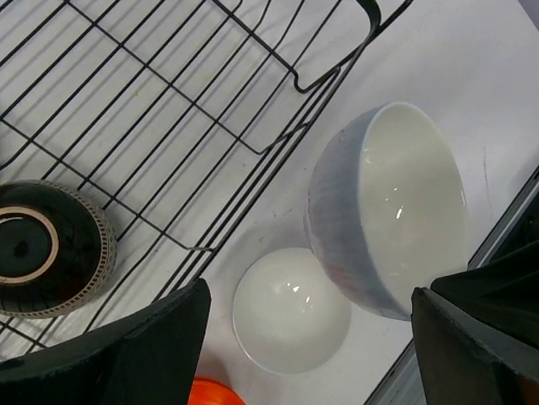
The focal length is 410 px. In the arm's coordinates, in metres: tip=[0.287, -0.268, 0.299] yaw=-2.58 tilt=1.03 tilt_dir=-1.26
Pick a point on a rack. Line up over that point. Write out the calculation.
Rack: pixel (165, 105)
Where the gripper would land: (212, 288)
Error right in the image ≈ -0.054 m
Error up in the image ≈ 0.178 m
Image right, in the arm's axes = (cos(yaw), sin(yaw)) = (cos(-2.58), sin(-2.58)) = (-0.846, -0.533)
Image up, in the arm's axes = (-sin(yaw), cos(yaw)) = (0.533, -0.846)
Move = error right * image right + error up * image up = -0.054 * (-0.846, -0.533) + 0.178 * (0.533, -0.846) = (0.141, -0.122) m
Goal = tip + move = (0.287, -0.268) + (0.141, -0.122) = (0.428, -0.390) m
Length of the move = sqrt(0.141^2 + (-0.122)^2) = 0.186 m
Lined up before moving (within 0.02 m)? 0.186 >= 0.02, so no
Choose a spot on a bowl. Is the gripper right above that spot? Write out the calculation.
Bowl: pixel (290, 313)
Where the gripper would land: (212, 288)
Error right in the image ≈ 0.083 m
Error up in the image ≈ -0.025 m
Image right, in the arm's axes = (cos(yaw), sin(yaw)) = (cos(-2.58), sin(-2.58)) = (-0.846, -0.533)
Image up, in the arm's axes = (-sin(yaw), cos(yaw)) = (0.533, -0.846)
Move = error right * image right + error up * image up = 0.083 * (-0.846, -0.533) + (-0.025) * (0.533, -0.846) = (-0.084, -0.023) m
Goal = tip + move = (0.287, -0.268) + (-0.084, -0.023) = (0.203, -0.291) m
Length of the move = sqrt((-0.084)^2 + (-0.023)^2) = 0.087 m
Lined up (within 0.02 m)? 0.087 >= 0.02, so no
